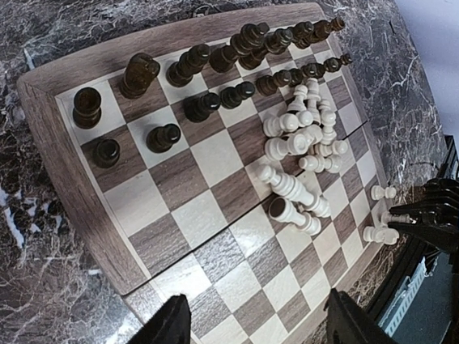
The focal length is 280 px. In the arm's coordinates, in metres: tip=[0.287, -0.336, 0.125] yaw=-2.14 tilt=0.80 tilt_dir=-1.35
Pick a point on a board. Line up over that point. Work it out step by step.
Board: pixel (175, 222)
Spot straight below the gripper: (177, 261)
Gap right in the image ≈ 0.000 m
Gap up in the image ≈ 0.025 m
Image right, in the arm's axes = (cos(yaw), sin(yaw)) = (cos(-2.14), sin(-2.14)) = (-0.539, -0.842)
Image up, in the arm's axes = (-sin(yaw), cos(yaw)) = (0.842, -0.539)
Move = gap right * image right + gap up * image up = 0.000 * (-0.539, -0.842) + 0.025 * (0.842, -0.539) = (0.021, -0.013) m
New position = tip + move = (0.287, -0.336) + (0.021, -0.013) = (0.308, -0.349) m
Length of the move = sqrt(0.021^2 + (-0.013)^2) = 0.025 m
Lined up to begin with (within 0.02 m)? 0.025 >= 0.02, so no
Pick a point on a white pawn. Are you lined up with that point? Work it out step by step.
White pawn: pixel (316, 163)
Spot straight below the gripper: (177, 261)
Gap right in the image ≈ 0.111 m
Gap up in the image ≈ 0.065 m
Image right, in the arm's axes = (cos(yaw), sin(yaw)) = (cos(-2.14), sin(-2.14)) = (-0.539, -0.842)
Image up, in the arm's axes = (-sin(yaw), cos(yaw)) = (0.842, -0.539)
Move = gap right * image right + gap up * image up = 0.111 * (-0.539, -0.842) + 0.065 * (0.842, -0.539) = (-0.005, -0.128) m
New position = tip + move = (0.287, -0.336) + (-0.005, -0.128) = (0.282, -0.464) m
Length of the move = sqrt((-0.005)^2 + (-0.128)^2) = 0.128 m
Lined up (within 0.02 m)? 0.128 >= 0.02, so no
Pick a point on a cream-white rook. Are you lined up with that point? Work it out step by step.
Cream-white rook: pixel (281, 211)
Spot straight below the gripper: (177, 261)
Gap right in the image ≈ 0.072 m
Gap up in the image ≈ 0.029 m
Image right, in the arm's axes = (cos(yaw), sin(yaw)) = (cos(-2.14), sin(-2.14)) = (-0.539, -0.842)
Image up, in the arm's axes = (-sin(yaw), cos(yaw)) = (0.842, -0.539)
Move = gap right * image right + gap up * image up = 0.072 * (-0.539, -0.842) + 0.029 * (0.842, -0.539) = (-0.014, -0.076) m
New position = tip + move = (0.287, -0.336) + (-0.014, -0.076) = (0.273, -0.412) m
Length of the move = sqrt((-0.014)^2 + (-0.076)^2) = 0.077 m
Lined up (within 0.02 m)? 0.077 >= 0.02, so no
